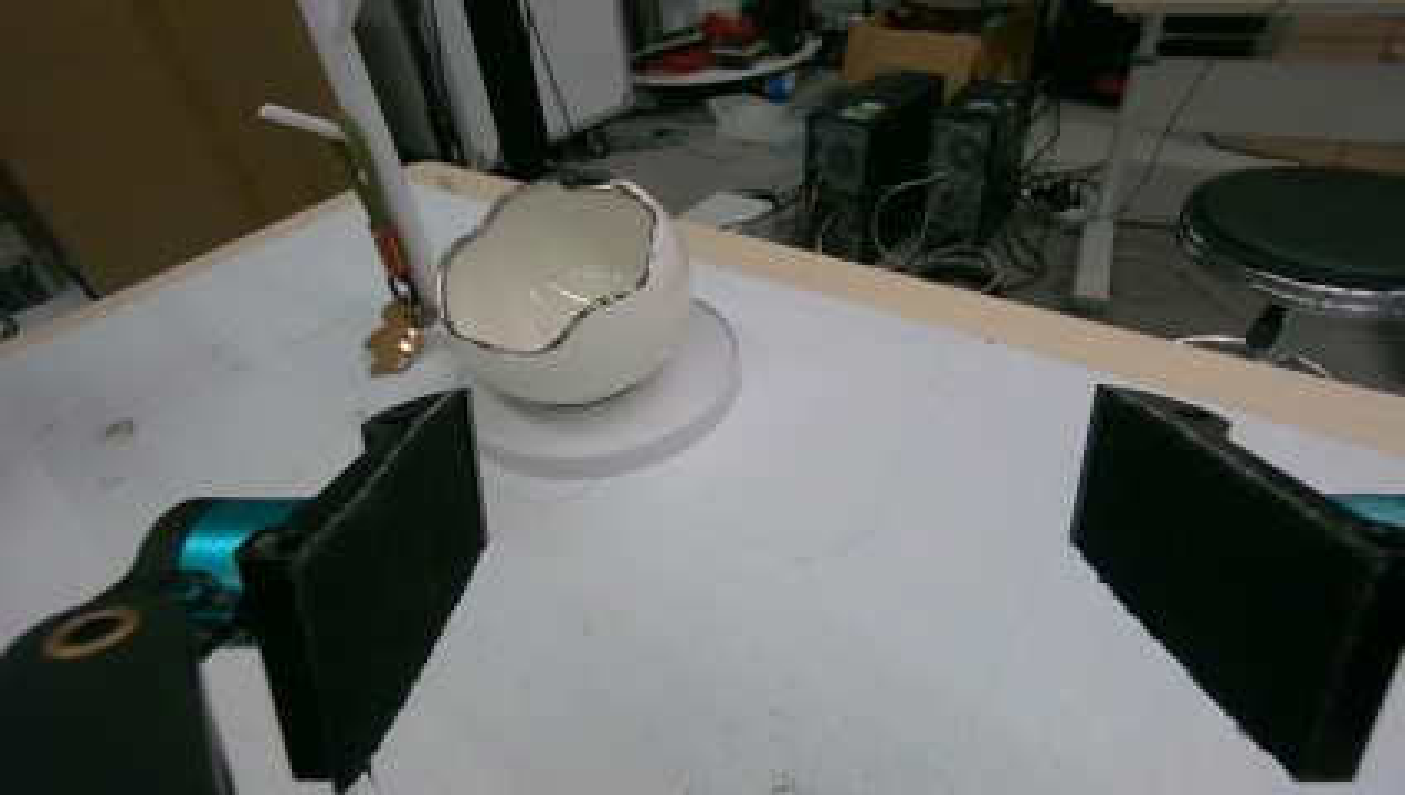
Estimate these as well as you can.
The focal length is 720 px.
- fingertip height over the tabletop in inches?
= 7.2
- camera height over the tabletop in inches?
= 10.2
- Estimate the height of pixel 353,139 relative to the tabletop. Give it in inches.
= 5.3
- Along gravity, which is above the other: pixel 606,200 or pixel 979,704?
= pixel 606,200
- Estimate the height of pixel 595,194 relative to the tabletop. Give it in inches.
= 4.2
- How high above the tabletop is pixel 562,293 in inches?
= 1.9
